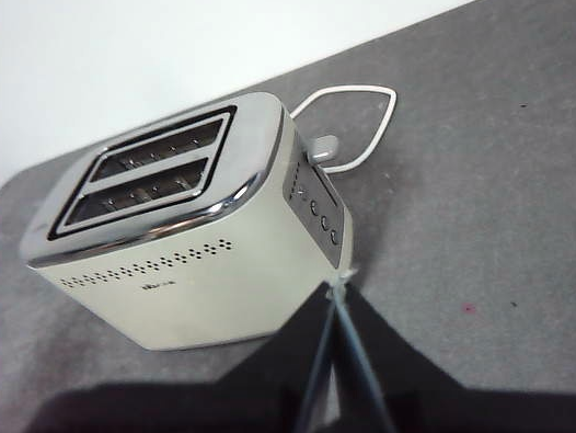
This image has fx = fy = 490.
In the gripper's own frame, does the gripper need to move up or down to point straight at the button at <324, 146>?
Go down.
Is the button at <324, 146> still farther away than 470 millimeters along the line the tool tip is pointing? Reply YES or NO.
NO
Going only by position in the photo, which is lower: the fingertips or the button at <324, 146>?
In the photo, the fingertips appear lower than the button at <324, 146>.
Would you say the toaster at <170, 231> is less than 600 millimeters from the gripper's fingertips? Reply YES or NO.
YES
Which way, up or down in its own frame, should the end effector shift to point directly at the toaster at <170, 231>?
Shift down.
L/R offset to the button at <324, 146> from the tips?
I'd say 16 millimeters to the left.
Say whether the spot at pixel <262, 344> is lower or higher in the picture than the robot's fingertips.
The spot at pixel <262, 344> is lower in the picture.
